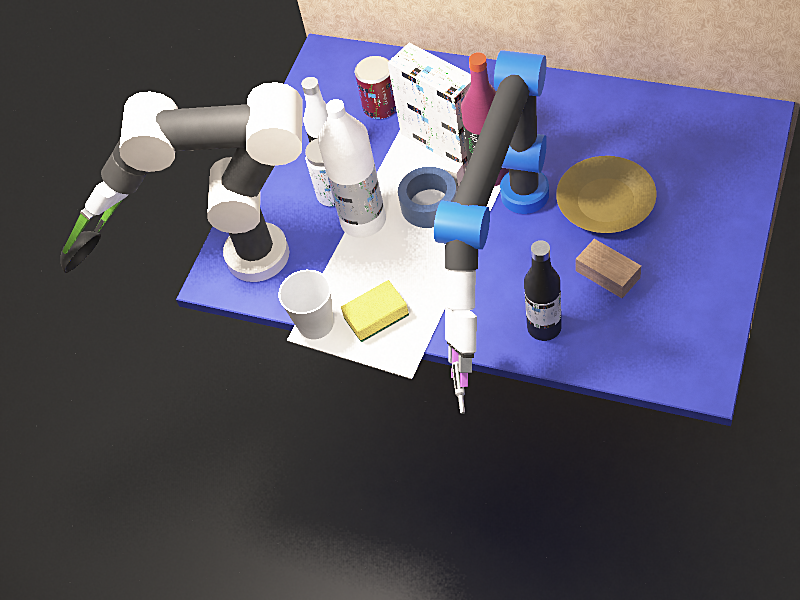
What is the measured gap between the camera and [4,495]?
9.877ft

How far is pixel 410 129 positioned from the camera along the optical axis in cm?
231.3

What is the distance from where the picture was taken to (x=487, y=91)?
2072 mm

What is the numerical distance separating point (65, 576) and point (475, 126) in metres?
1.552

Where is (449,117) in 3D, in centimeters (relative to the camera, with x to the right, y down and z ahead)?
(9.1, -33.5, 217.9)

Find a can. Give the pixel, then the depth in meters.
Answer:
(375, 87), 2.308 meters

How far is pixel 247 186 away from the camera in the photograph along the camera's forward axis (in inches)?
79.06

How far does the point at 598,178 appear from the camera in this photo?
2.228 meters

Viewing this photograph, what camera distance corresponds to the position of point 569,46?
7.716ft

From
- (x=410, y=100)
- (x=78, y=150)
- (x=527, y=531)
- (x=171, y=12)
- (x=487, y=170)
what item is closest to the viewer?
(x=487, y=170)

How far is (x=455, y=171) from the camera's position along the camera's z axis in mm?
2234

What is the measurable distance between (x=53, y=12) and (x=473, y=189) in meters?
2.636

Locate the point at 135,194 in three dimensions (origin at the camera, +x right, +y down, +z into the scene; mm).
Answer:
(-786, -313, 3523)

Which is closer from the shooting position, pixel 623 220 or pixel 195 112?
pixel 195 112

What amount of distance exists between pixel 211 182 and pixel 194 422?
113.9cm

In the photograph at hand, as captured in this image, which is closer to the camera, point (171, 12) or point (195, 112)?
point (195, 112)

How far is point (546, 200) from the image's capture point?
2206 mm

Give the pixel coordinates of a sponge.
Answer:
[375,310]

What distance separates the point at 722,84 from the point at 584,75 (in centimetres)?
27.0
